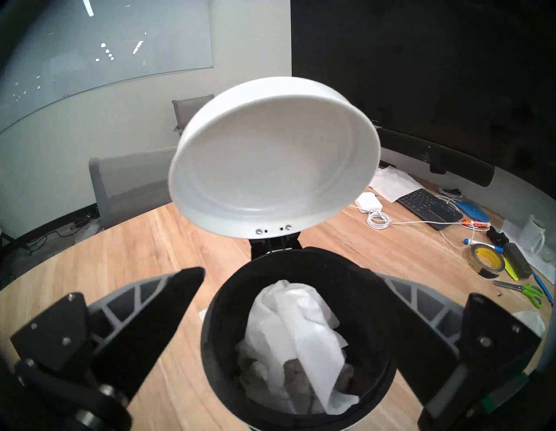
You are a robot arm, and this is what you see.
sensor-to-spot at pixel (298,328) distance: 5.8 inches
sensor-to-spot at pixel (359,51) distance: 29.9 inches
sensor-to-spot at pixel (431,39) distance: 20.6 inches
